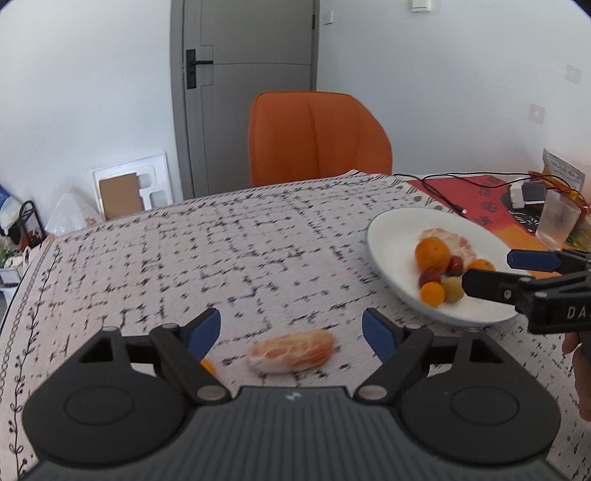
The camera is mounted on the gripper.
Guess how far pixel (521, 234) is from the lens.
39.9 centimetres
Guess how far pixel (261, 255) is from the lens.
31.1 centimetres
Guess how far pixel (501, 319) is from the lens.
18.8 centimetres
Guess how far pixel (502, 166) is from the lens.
68.3 centimetres
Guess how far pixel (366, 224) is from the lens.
37.5 centimetres
